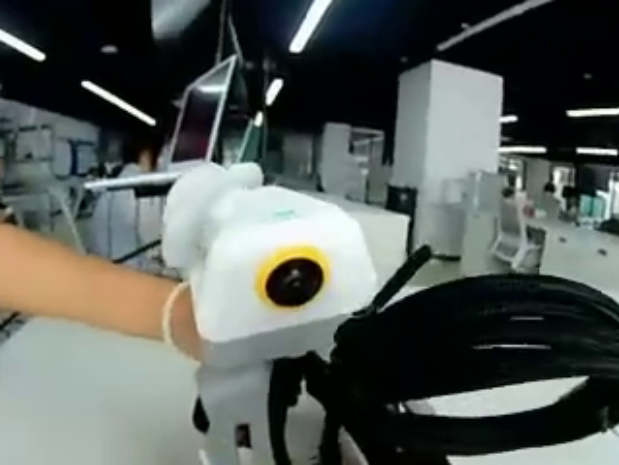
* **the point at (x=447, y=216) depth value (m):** 4.757
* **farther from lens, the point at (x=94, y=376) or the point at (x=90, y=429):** point at (x=94, y=376)
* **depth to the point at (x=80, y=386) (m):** 0.325
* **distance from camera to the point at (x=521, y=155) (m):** 5.544
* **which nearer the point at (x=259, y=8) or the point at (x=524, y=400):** point at (x=524, y=400)
